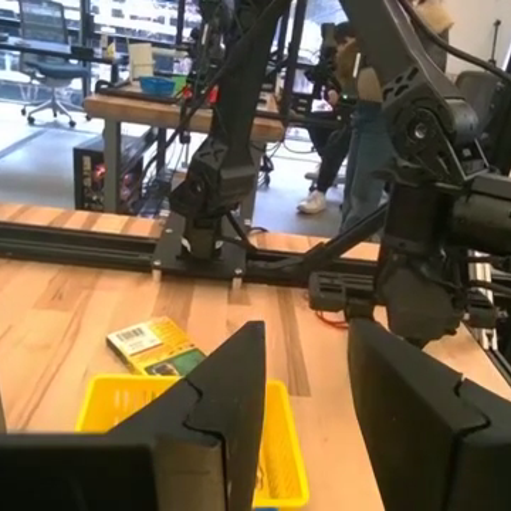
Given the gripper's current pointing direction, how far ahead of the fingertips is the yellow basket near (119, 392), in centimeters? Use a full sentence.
Along the gripper's pointing direction, the yellow basket near (119, 392) lies ahead of the fingertips by 20.6 centimeters.
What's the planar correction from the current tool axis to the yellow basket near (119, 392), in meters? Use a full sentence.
To center the yellow basket near (119, 392) on the tool axis, the gripper moves 0.129 meters left and 0.165 meters down.
